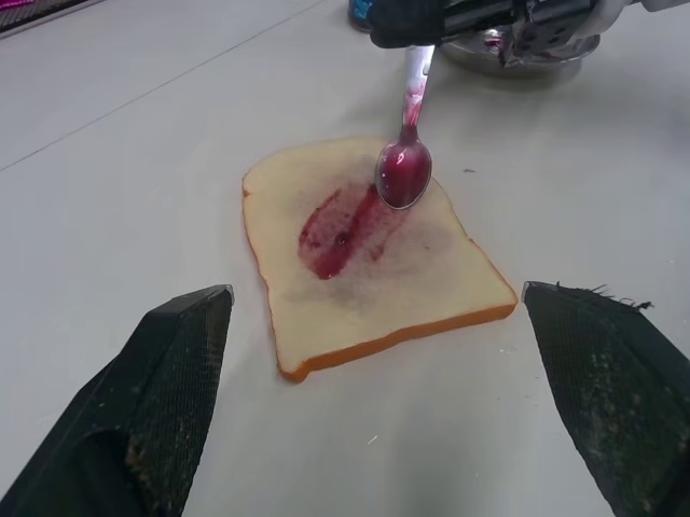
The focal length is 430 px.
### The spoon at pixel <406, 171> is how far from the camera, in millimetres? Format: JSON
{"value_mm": 206}

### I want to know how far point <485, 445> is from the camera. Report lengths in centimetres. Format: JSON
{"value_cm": 15.9}

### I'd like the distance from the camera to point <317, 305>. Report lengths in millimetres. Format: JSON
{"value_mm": 184}

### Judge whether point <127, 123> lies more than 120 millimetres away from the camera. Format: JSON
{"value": true}

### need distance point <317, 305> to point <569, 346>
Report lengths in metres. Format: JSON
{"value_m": 0.116}

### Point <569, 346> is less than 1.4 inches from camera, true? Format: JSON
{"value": false}

